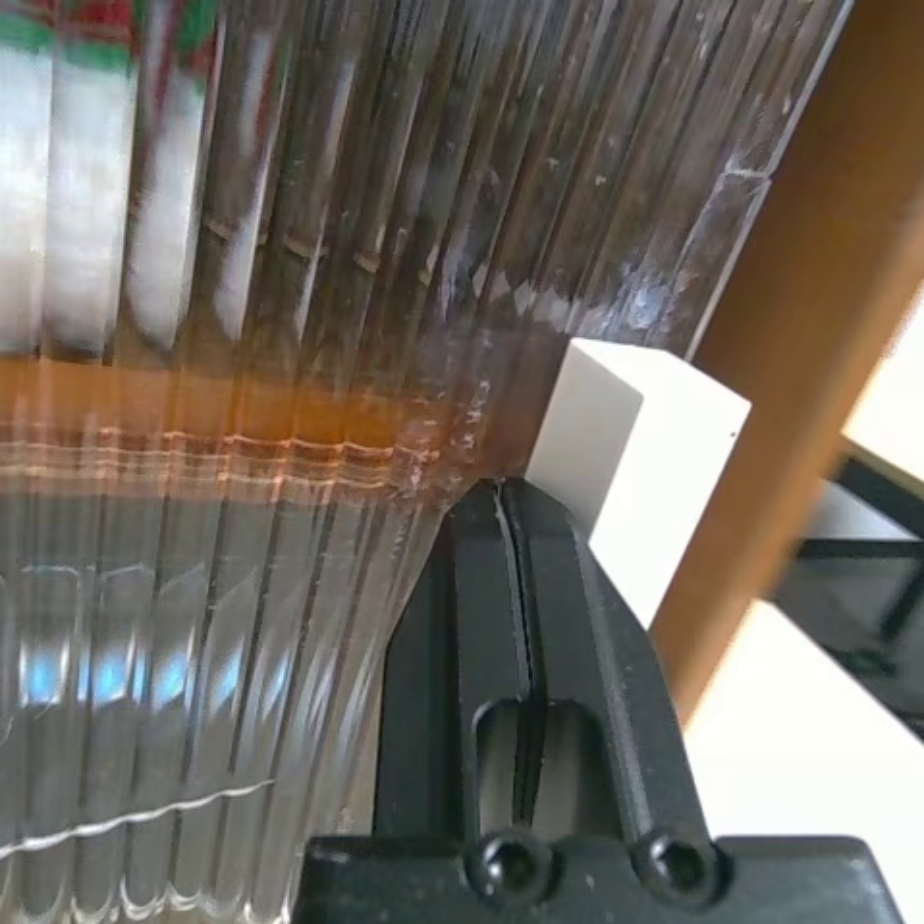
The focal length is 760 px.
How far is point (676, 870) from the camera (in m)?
0.064
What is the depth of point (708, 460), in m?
0.094
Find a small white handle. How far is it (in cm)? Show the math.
Position in the image: (631, 465)
Opposite edges: (538, 434), (702, 511)
Apparent size = √((702 - 538)² + (511 - 434)²) = 181 px
Real size ≈ 2.4 cm
Distance from the camera = focal length · real size / apparent size = 760 · 2.4 / 181 = 10.1 cm
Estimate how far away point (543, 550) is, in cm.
10.1
